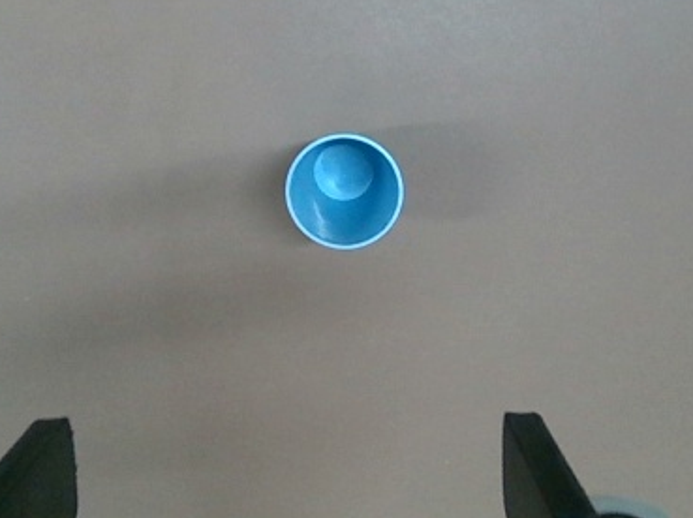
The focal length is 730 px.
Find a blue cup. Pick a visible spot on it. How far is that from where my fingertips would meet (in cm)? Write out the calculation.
Where the fingertips would meet: pixel (289, 426), depth ≈ 16.4 cm
Blue cup: pixel (342, 179), depth ≈ 58.3 cm
Ahead = object depth - fingertip depth = 58.3 - 16.4 = 41.9 cm
Right of the fingertips ≈ 1.5 cm
Down from the fingertips ≈ -4.6 cm
Total distance = √(ahead² + right² + down²) = √(41.9² + 1.5² + (-4.6)²) = 42.2 cm
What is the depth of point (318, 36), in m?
0.569
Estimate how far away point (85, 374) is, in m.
0.610
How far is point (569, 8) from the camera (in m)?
0.561
